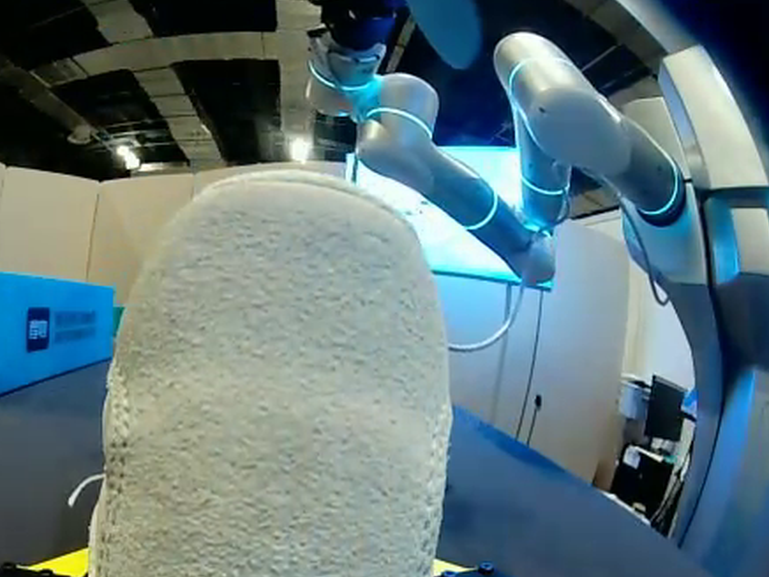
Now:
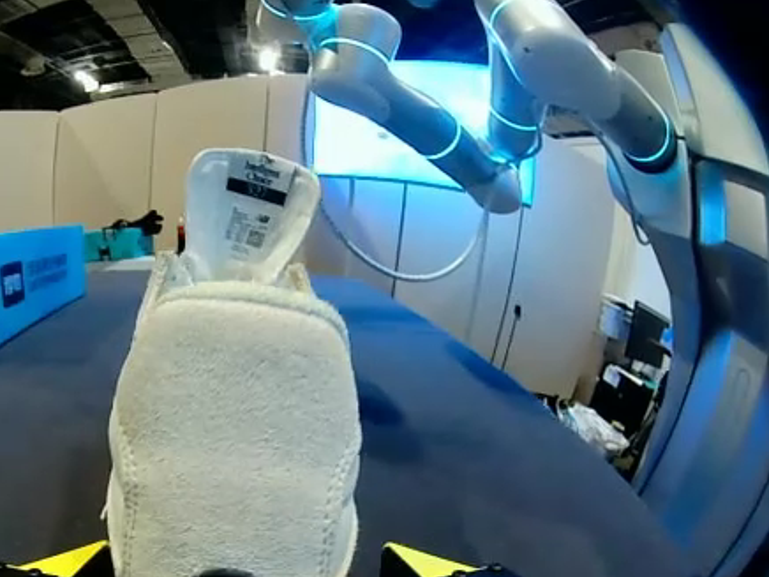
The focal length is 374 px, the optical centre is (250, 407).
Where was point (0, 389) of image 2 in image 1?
[9, 426]
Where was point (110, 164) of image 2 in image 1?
[145, 242]
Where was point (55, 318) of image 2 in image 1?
[77, 374]
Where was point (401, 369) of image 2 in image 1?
hidden
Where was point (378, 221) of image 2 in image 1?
hidden
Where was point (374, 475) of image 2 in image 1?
hidden
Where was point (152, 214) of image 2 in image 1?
hidden
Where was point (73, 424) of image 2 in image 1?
[79, 468]
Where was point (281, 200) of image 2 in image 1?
moved
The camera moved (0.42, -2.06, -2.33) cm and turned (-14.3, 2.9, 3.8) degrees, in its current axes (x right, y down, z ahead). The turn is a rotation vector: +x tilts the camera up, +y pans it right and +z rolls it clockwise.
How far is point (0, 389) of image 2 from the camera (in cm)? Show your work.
In image 1: (9, 426)
Lens distortion: too large to triangulate
Depth ≈ 28.8 cm
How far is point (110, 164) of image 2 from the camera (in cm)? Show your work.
In image 1: (145, 242)
Lens distortion: too large to triangulate
Depth ≈ 205.0 cm
